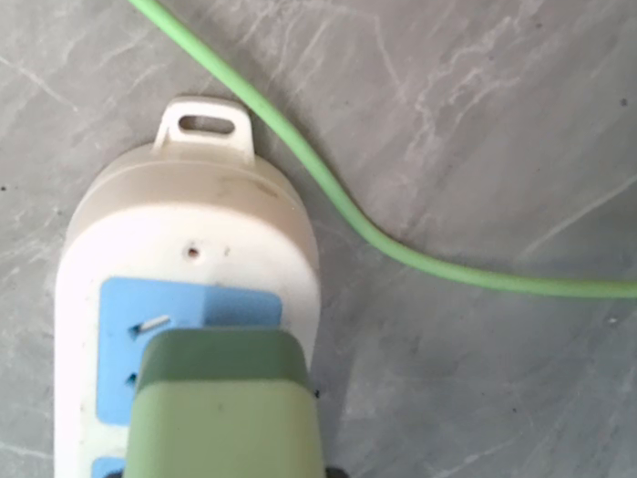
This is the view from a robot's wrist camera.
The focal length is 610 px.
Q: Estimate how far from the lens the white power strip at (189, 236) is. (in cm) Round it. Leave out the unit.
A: 11
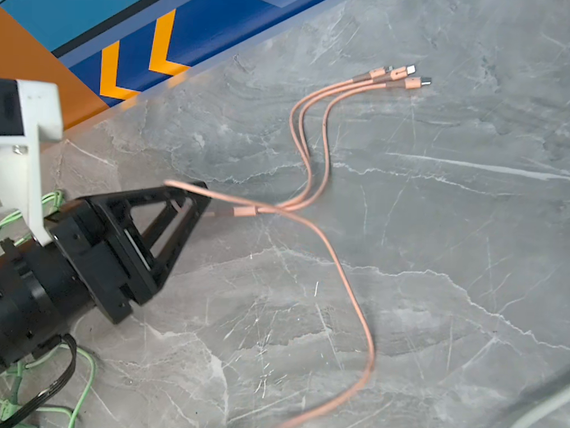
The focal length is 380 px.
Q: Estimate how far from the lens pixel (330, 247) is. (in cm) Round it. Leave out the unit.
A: 32
